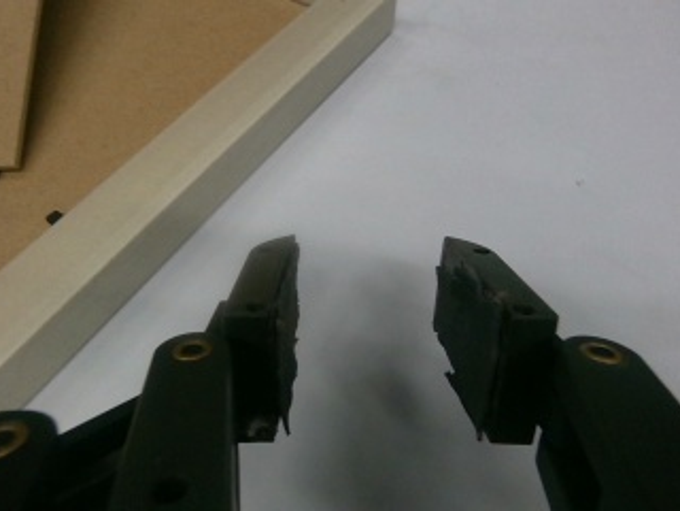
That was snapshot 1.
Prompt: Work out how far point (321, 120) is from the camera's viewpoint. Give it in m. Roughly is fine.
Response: It's about 0.17 metres away.

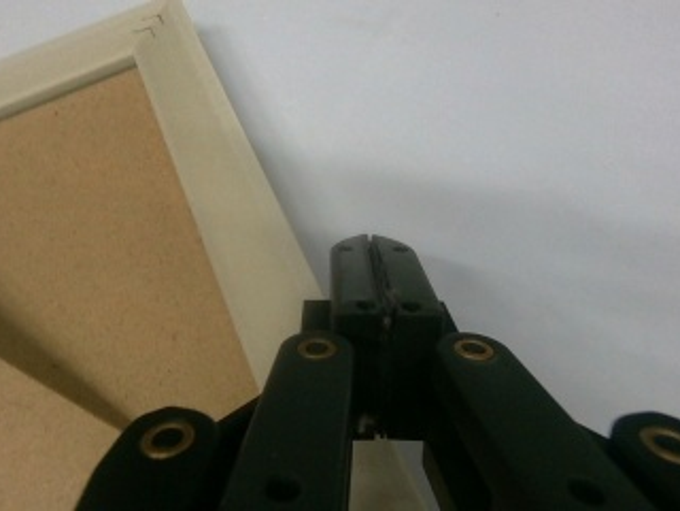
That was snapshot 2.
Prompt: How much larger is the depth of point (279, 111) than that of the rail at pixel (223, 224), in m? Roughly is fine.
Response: Just about 0.04 metres.

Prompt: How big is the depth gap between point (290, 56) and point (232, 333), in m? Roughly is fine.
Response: The gap is 0.07 metres.

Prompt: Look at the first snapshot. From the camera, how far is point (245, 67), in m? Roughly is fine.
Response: Point (245, 67) sits about 0.16 metres away.

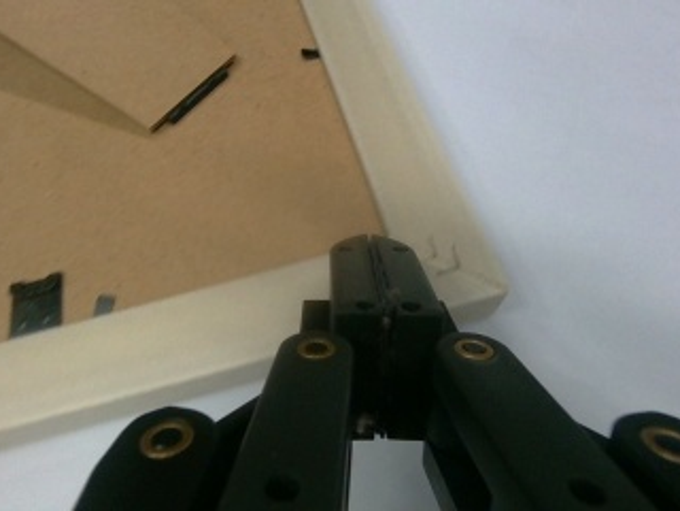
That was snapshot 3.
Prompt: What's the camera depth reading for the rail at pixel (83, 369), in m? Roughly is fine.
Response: The camera is 0.12 metres from the rail at pixel (83, 369).

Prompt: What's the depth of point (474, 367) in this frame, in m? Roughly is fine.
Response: 0.07 metres from the camera.

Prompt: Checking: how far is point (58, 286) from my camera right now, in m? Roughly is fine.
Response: Close to 0.12 metres.

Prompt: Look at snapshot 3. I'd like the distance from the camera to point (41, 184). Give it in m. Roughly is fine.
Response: Roughly 0.15 metres from the viewpoint.

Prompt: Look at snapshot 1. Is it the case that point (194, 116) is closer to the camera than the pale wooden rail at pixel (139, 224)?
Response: no

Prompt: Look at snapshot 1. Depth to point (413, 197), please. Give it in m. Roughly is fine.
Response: About 0.16 metres.

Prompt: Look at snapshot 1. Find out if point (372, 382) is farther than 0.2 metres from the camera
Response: no

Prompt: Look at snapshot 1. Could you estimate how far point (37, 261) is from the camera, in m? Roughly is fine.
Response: 0.12 metres.

